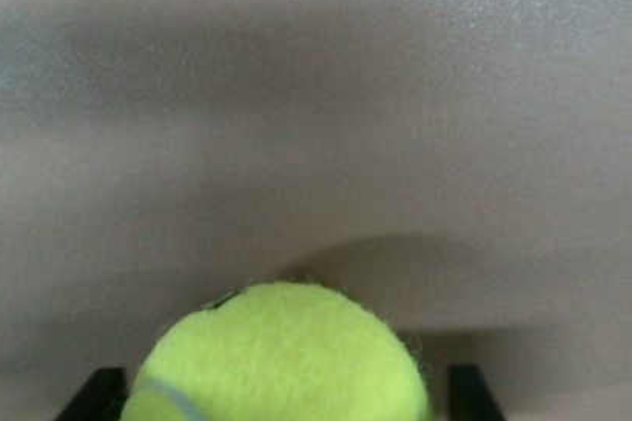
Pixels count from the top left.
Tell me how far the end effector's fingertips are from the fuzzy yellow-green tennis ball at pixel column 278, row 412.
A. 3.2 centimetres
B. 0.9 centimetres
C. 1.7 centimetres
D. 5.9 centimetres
D
